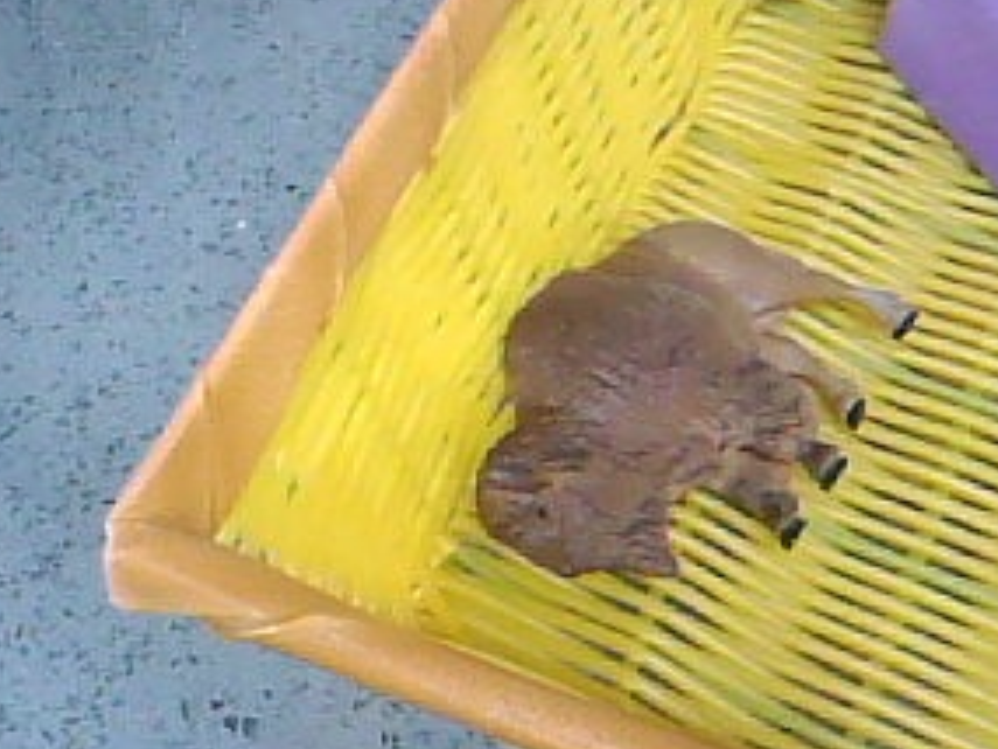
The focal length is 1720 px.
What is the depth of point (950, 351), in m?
0.33
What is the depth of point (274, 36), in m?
0.39
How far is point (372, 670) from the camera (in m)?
0.22
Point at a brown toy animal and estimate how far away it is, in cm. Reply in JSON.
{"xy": [660, 383], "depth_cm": 29.0}
